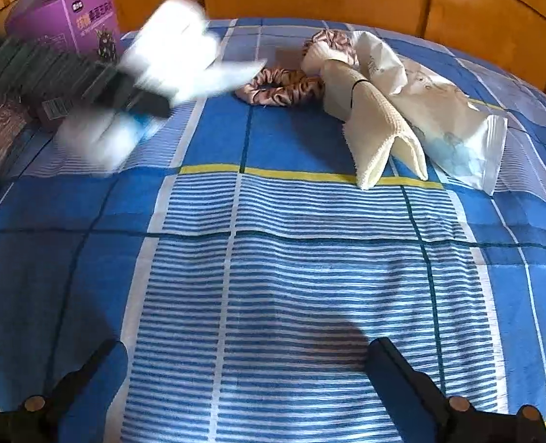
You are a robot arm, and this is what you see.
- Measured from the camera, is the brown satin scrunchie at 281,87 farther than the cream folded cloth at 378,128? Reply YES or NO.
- YES
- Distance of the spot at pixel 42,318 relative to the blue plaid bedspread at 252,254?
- ~10.9 centimeters
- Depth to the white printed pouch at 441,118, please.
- ~14.2 centimeters
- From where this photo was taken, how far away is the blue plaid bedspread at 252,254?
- ~13.4 centimeters
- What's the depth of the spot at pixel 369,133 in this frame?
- ~15.4 centimeters
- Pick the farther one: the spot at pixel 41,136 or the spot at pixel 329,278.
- the spot at pixel 41,136
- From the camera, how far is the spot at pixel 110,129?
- ~11.6 centimeters
